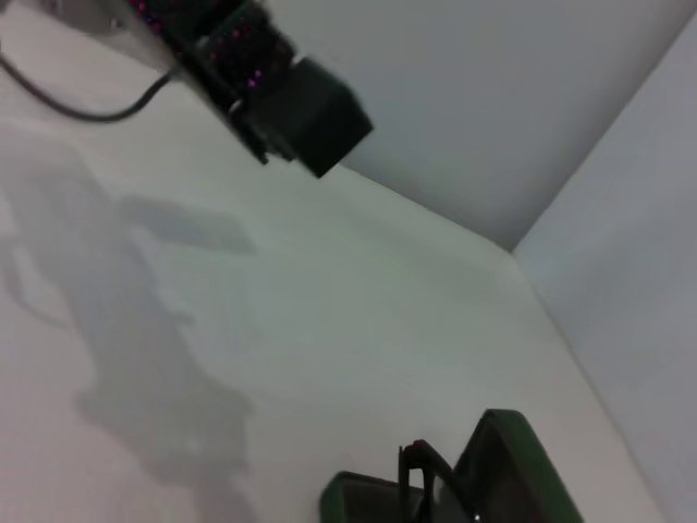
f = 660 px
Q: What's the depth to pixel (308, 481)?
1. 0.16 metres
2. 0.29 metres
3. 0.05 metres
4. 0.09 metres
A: 2. 0.29 metres
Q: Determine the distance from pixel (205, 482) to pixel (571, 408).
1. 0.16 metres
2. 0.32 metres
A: 2. 0.32 metres
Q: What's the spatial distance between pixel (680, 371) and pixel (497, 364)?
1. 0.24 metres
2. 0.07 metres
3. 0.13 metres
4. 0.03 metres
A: 3. 0.13 metres
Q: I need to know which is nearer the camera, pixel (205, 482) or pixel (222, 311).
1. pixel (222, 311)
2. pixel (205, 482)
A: 2. pixel (205, 482)
